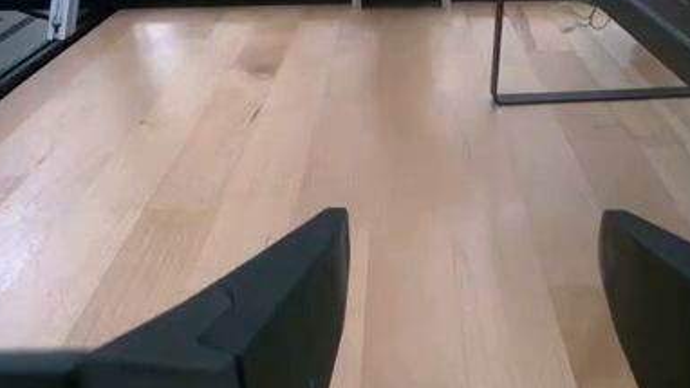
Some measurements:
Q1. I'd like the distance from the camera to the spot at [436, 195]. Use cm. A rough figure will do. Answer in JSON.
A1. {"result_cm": 39}

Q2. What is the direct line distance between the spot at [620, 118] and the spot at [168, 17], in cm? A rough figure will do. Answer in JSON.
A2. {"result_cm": 56}

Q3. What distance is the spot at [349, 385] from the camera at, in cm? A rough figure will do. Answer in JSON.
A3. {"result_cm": 28}

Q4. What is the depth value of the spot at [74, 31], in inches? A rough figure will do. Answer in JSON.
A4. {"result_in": 28}

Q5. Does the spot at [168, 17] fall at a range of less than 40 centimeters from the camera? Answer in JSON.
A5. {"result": false}

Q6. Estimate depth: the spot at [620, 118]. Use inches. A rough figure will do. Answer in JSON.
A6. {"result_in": 18}

